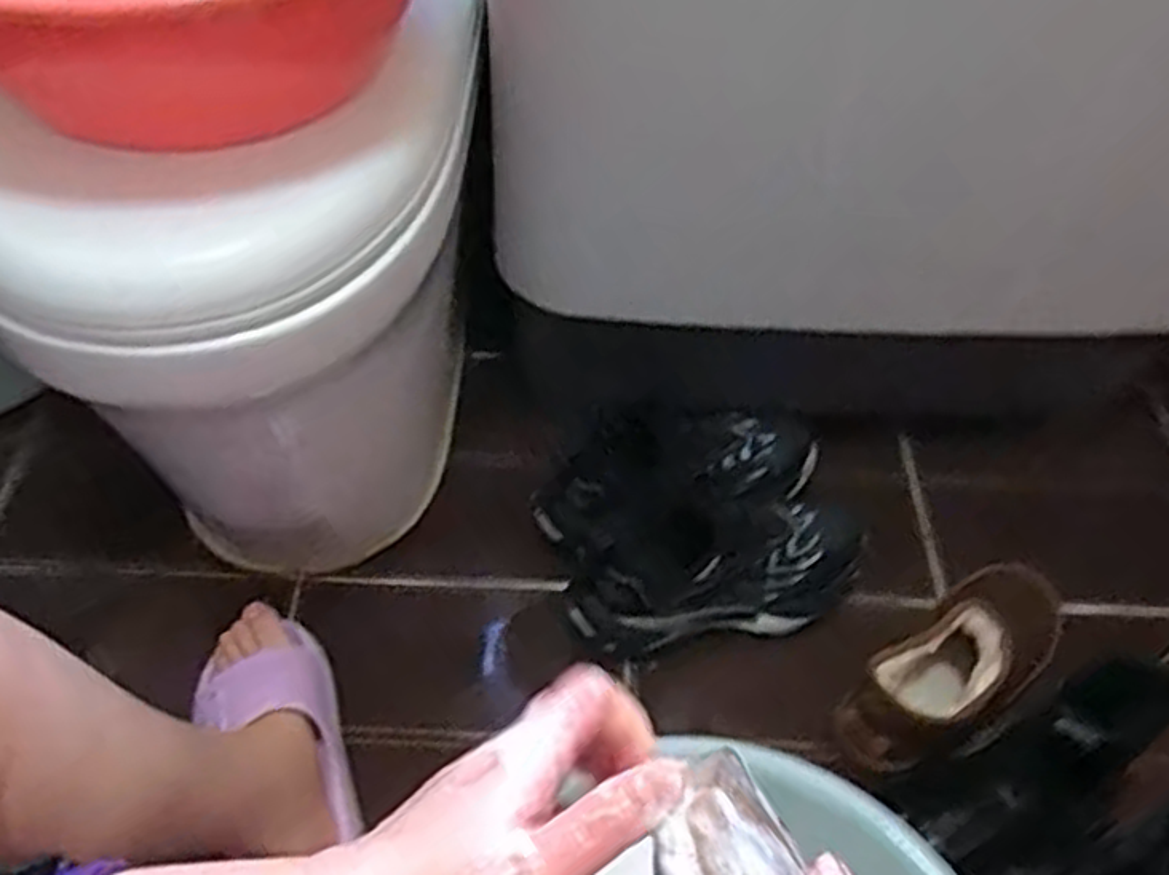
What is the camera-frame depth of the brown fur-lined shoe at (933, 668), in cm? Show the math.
Opposite edges: (848, 768), (1057, 592)
Real span across the view ≈ 23.2 cm
Apparent span = √((1057 − 848)² + (768 − 592)²) = 273 px
Focal length ≈ 1030 px
Distance = focal length × real span ÷ apparent span = 1030 × 23.2 ÷ 273 = 87.5 cm
